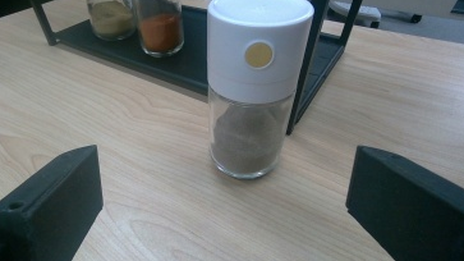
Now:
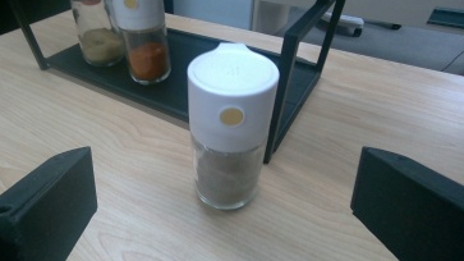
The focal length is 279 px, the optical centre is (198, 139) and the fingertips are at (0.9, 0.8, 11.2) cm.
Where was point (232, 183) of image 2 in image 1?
[253, 145]
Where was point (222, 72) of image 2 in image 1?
[247, 7]
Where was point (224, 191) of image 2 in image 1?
[244, 155]
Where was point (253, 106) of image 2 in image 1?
[284, 43]
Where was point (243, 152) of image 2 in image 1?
[270, 104]
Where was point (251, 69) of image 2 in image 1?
[280, 5]
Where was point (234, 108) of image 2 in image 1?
[263, 43]
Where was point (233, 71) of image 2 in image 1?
[260, 6]
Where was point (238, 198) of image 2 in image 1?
[259, 166]
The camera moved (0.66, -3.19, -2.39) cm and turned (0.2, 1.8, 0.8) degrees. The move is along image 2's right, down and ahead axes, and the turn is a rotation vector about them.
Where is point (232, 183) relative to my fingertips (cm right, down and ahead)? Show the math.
Same point in image 1: (253, 145)
Lens distortion: small
With the camera's turn undone = (253, 145) rotated by (-0.2, -1.8, -0.8) degrees = (244, 145)
Disparity in y = 145 - 183 = -38 px
Pixels from centre = 145 - 139 = 6 px
Depth = (focal length * move down - pixels from centre * move ahead) / disparity = (279 * (-3.19) - 6 * (-2.39)) / (-38) = (-890.01 - (-14.34)) / (-38) = -875.67 / (-38) = 23.0 cm
Right of the camera = (x - centre x) * depth / focal length = (232 - 198) * 23.0 / 279 = 2.8 cm
Down from the camera = (y - centre y) * depth / focal length = (183 - 139) * 23.0 / 279 = 3.6 cm
From the fingertips = (right, down, depth) - fingertips = (2.8, 3.6, 23.0) - (0.9, 0.8, 11.2) = (1.9, 2.8, 11.8) cm
Is that point where the fingertips would close? no
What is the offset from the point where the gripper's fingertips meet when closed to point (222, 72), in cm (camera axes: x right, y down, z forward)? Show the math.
Same point in image 1: (247, 7)
Lens distortion: small
With the camera's turn undone = (247, 7) rotated by (-0.2, -1.8, -0.8) degrees = (236, 8)
Disparity in y = 8 - 72 = -64 px
Pixels from centre = 8 - 139 = -131 px
Depth = (focal length * move down - pixels from centre * move ahead) / disparity = (279 * (-3.19) - (-131) * (-2.39)) / (-64) = (-890.01 - 313.09) / (-64) = -1203.1 / (-64) = 18.8 cm
Right of the camera = (x - centre x) * depth / focal length = (222 - 198) * 18.8 / 279 = 1.6 cm
Down from the camera = (y - centre y) * depth / focal length = (72 - 139) * 18.8 / 279 = -4.5 cm
From the fingertips = (right, down, depth) - fingertips = (1.6, -4.5, 18.8) - (0.9, 0.8, 11.2) = (0.7, -5.3, 7.6) cm
Is that point where the fingertips would close? no
